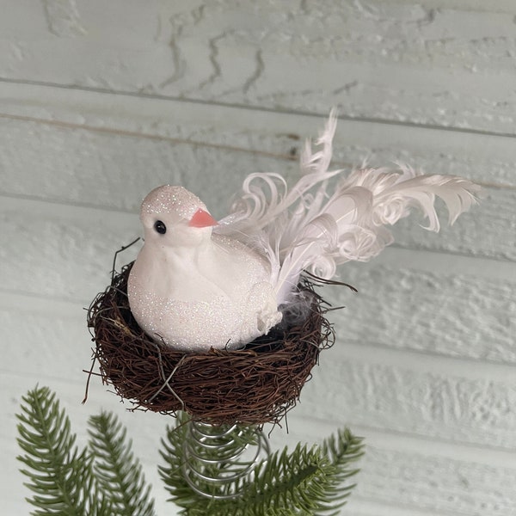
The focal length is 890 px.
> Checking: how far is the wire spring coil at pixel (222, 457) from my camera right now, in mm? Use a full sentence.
In this image, the depth of the wire spring coil at pixel (222, 457) is roughly 377mm.
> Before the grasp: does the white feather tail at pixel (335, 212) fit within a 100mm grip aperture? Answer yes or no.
Yes
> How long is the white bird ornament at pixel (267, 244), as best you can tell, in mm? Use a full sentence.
The actual length of the white bird ornament at pixel (267, 244) is close to 130mm.
